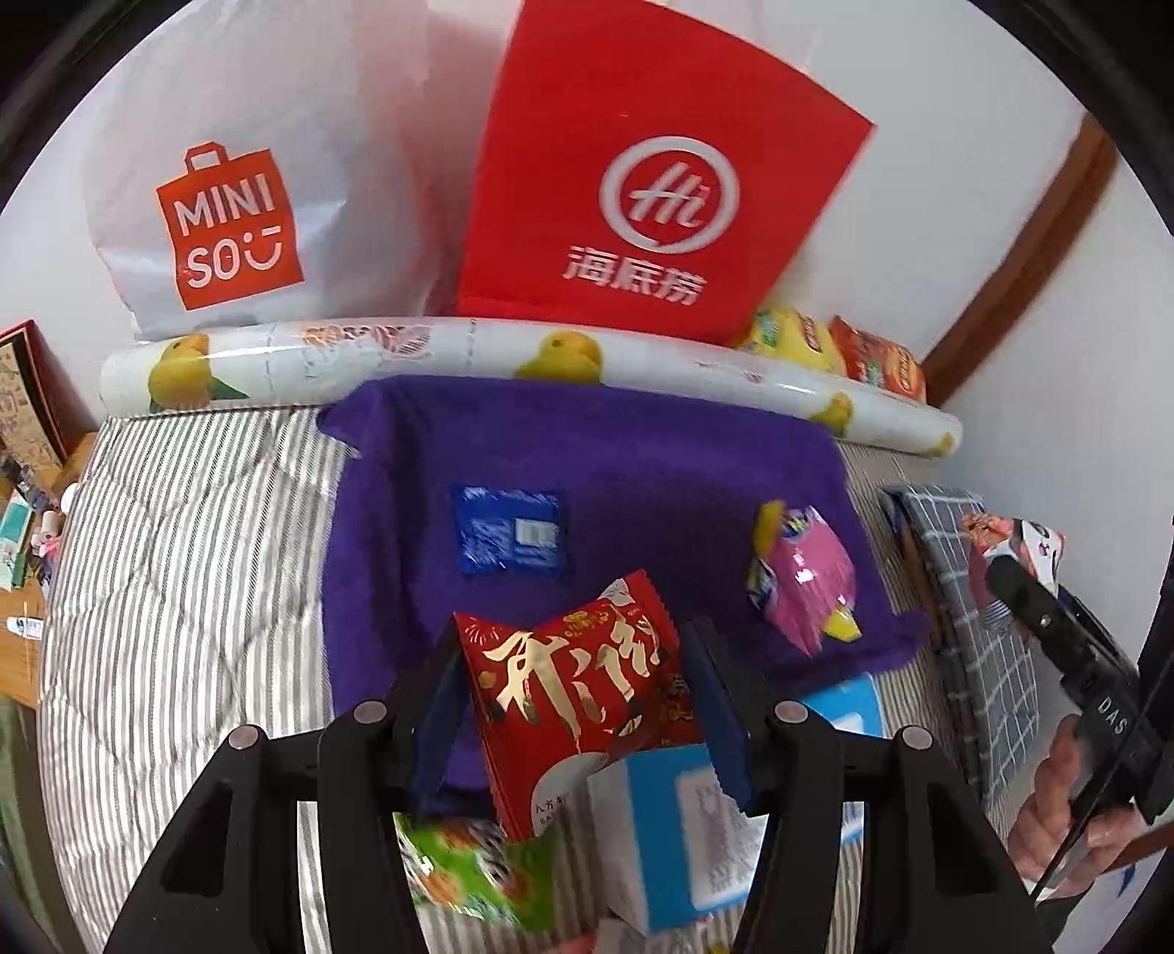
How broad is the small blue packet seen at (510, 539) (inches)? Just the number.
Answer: 2.2
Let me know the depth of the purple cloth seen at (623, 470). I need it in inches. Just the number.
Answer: 11.5
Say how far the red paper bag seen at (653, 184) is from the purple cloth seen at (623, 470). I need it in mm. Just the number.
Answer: 182
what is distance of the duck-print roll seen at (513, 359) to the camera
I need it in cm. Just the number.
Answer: 25.1
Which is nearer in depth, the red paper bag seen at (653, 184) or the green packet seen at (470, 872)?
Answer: green packet
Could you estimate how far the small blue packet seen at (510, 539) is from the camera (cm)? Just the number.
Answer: 22.6
